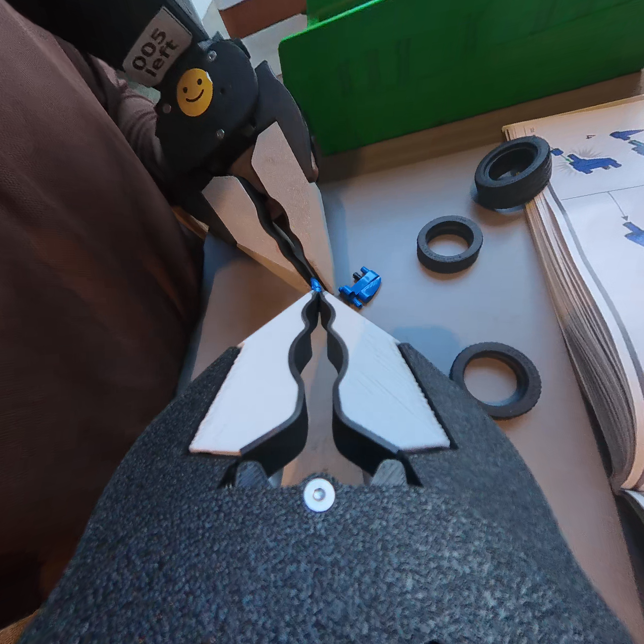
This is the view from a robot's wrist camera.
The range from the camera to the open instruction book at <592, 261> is 146 millimetres.
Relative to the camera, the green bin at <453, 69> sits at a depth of 216 millimetres.
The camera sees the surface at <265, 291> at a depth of 244 millimetres.
